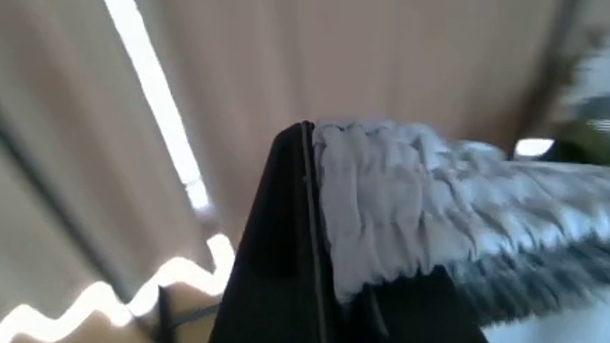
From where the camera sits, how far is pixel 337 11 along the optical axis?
75.1 cm

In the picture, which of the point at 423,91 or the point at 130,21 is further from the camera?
the point at 423,91

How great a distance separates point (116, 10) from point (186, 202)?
42.2 centimetres

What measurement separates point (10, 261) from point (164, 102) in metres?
0.490

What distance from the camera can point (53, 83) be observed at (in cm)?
69.1

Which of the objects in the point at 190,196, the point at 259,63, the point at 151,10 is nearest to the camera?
the point at 151,10

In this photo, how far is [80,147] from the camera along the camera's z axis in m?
0.783

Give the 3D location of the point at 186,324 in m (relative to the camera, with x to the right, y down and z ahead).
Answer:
(-0.271, 0.347, 1.046)

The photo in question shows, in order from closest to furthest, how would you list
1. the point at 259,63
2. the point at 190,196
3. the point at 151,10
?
the point at 151,10, the point at 259,63, the point at 190,196

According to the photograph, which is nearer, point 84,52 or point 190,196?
point 84,52

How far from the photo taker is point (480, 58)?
916 mm

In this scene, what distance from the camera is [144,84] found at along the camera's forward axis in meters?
0.705

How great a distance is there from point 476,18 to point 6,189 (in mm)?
903

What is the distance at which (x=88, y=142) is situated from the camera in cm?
78.8

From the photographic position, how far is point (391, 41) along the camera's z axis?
2.675ft

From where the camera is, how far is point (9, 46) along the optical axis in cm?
61.6

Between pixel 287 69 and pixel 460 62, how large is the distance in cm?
36.2

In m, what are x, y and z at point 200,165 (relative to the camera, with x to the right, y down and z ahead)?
(-0.198, -0.012, 0.861)

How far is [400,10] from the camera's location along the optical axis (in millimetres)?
780

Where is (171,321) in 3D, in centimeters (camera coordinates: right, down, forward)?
(-30.6, 34.1, 104.3)

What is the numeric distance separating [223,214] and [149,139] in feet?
0.852

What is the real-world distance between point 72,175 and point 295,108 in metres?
0.422
